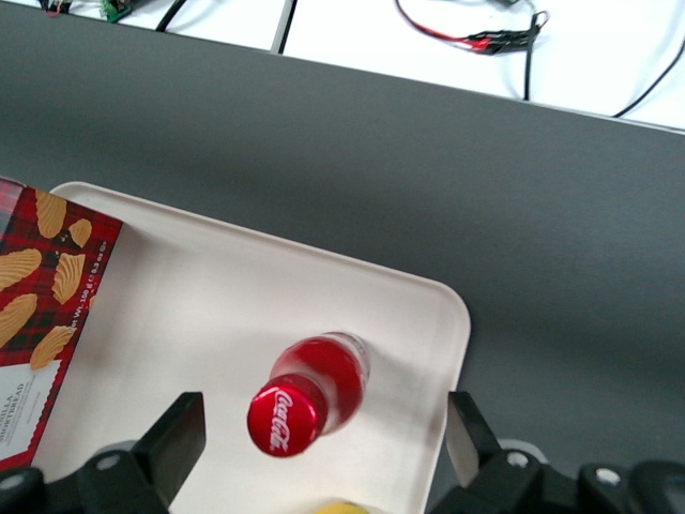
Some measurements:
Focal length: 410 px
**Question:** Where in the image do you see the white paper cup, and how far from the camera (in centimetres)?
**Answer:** I can't answer that: there isn't a white paper cup in the photo.

**Question:** How far does the spot at [557, 392] lie from the point of view of this shot? Answer in centimetres.
**Answer:** 31.6 cm

**Question:** The spot at [172, 483] to the tray at [428, 311], how far? Answer in centimetres.
**Answer:** 24.4 cm

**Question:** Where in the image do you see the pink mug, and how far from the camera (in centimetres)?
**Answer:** I can't spot any pink mug.

